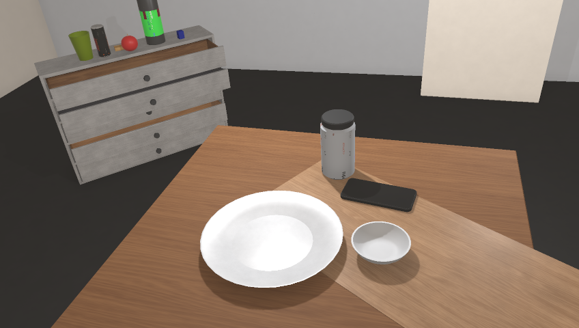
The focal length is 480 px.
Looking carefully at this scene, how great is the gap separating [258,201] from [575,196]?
161.6cm

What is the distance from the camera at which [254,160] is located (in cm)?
109.9

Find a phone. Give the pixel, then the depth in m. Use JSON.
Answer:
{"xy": [379, 195], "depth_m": 0.948}

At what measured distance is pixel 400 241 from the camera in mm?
829

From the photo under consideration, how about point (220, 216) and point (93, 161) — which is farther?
point (93, 161)

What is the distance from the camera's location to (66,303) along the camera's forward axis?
167.8 centimetres

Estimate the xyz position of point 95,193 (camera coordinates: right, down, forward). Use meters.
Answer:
(-0.900, 0.134, 2.227)

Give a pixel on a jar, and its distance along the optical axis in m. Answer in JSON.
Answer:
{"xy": [337, 144], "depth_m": 0.959}

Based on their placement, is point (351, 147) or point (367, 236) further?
point (351, 147)

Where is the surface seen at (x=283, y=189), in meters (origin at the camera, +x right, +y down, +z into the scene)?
(-0.013, 0.053, 0.998)

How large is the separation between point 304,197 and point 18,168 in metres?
2.076

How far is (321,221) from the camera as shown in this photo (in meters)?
0.887

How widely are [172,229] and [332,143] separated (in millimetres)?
354

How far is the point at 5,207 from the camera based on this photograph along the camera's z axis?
2.179 metres

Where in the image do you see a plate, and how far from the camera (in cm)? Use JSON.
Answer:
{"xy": [271, 238], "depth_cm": 86.8}

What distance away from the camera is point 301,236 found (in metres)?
0.868

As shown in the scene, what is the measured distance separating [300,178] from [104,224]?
1.303 metres

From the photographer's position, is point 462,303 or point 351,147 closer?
point 462,303

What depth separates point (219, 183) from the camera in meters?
1.033

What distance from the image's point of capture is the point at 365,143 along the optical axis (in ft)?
3.712

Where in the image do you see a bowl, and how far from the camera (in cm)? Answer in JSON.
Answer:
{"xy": [381, 242], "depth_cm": 84.2}
